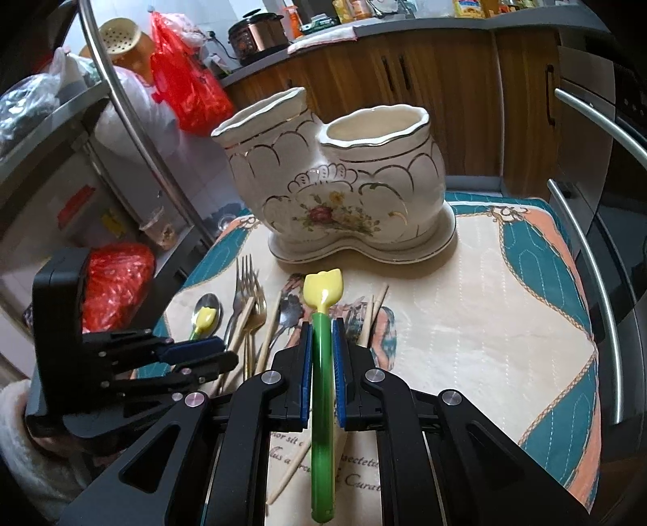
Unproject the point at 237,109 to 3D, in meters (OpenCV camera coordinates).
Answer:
(-0.416, -0.766, 0.976)

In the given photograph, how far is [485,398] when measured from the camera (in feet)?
0.380

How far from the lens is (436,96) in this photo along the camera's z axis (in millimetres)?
707

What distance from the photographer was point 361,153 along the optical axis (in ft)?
0.445

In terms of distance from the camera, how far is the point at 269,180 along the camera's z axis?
0.167 metres

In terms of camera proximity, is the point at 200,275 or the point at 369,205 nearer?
the point at 369,205

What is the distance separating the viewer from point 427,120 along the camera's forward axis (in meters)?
0.129

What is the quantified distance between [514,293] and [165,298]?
0.601 m

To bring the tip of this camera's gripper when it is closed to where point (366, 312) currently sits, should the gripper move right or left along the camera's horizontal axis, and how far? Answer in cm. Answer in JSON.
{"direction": "right", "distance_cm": 3.1}

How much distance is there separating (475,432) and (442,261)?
165mm

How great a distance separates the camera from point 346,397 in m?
0.072

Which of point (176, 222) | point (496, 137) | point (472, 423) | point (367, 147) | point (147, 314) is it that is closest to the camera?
point (472, 423)

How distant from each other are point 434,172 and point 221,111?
96.5cm

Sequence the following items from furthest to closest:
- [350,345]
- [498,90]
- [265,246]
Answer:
[498,90] → [265,246] → [350,345]

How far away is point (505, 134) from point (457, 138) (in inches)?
8.33

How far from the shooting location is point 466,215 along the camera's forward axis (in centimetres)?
21.8

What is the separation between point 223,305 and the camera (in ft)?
0.818

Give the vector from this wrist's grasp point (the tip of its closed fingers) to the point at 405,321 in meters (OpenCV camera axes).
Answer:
(0.059, 0.003, 0.045)

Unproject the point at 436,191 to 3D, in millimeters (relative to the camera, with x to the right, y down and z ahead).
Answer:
(78, -53, 155)

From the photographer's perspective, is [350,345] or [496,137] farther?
[496,137]

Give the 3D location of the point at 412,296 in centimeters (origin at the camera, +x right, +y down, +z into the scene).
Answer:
(6.9, 2.3, 18.6)

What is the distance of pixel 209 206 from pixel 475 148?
45.69 inches

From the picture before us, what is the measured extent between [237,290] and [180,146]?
2.798 feet

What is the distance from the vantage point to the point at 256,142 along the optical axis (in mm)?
150

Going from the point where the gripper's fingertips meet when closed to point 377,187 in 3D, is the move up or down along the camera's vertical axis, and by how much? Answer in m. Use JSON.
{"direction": "up", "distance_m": 0.086}

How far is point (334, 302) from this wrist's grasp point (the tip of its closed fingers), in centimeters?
2.0
